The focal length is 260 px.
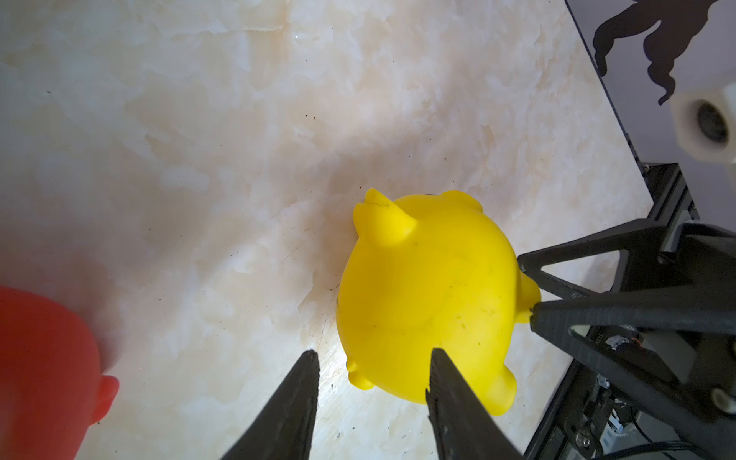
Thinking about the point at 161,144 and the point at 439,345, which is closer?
the point at 439,345

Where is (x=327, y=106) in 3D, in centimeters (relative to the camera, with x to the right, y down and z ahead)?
(-3.4, -8.2, 19.8)

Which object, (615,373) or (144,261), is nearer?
(615,373)

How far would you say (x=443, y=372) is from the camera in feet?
0.269

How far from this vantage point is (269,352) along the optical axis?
7.07 inches

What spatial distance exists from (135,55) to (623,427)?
555mm

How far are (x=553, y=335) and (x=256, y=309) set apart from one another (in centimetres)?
17.8

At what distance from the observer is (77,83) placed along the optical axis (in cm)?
14.3

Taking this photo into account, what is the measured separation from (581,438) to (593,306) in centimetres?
28.6

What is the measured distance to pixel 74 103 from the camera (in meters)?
0.143

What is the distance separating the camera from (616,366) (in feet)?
0.390

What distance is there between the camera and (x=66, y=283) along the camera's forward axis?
0.140m

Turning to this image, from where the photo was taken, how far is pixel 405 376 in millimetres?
122

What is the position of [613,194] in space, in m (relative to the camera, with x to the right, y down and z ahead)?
(0.328, -0.033, 0.349)

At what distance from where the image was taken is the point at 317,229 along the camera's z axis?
194 millimetres

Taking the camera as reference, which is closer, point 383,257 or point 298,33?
point 383,257

